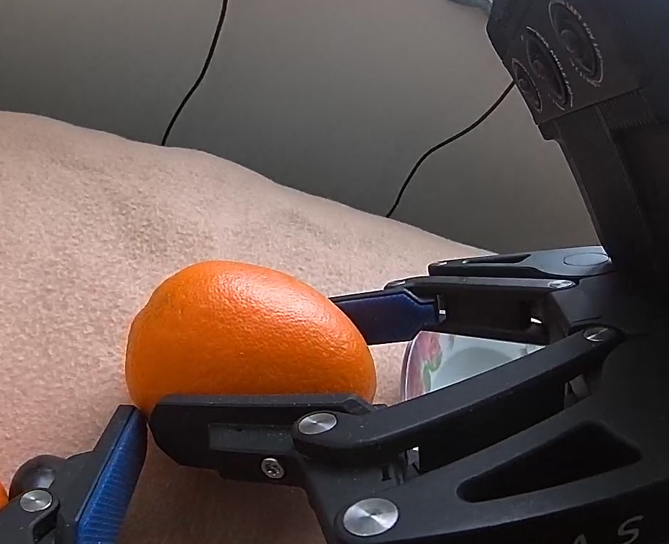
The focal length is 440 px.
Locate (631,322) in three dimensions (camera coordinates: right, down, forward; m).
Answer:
(0.065, 0.009, 0.079)

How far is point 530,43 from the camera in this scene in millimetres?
89

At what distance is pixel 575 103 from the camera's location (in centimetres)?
8.2

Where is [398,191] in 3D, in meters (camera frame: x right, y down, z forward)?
(0.069, -0.084, 0.457)

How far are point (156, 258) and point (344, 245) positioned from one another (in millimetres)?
112

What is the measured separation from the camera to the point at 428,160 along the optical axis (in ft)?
1.427

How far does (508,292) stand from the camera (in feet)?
0.419

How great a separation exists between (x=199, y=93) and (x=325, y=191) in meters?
0.159

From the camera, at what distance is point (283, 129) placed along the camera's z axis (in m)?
0.379

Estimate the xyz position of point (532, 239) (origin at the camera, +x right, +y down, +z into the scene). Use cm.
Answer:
(27.3, -4.7, 56.1)

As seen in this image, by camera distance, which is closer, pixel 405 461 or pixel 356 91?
pixel 405 461

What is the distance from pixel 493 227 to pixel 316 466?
51.1 cm

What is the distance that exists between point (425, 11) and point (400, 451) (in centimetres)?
36.9

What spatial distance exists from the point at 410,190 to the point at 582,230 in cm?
31.0

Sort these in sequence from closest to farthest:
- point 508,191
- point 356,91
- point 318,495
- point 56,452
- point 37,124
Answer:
point 318,495 < point 56,452 < point 37,124 < point 356,91 < point 508,191

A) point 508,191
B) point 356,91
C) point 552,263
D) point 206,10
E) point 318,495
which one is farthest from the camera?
point 508,191

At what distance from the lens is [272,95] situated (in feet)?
1.159

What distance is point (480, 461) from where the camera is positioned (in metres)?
0.057

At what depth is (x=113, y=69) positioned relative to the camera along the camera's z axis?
0.303 m

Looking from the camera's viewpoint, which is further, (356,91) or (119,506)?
(356,91)

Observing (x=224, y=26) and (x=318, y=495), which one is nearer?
(x=318, y=495)

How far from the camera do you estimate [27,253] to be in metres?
0.144

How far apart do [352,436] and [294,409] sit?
0.016 metres
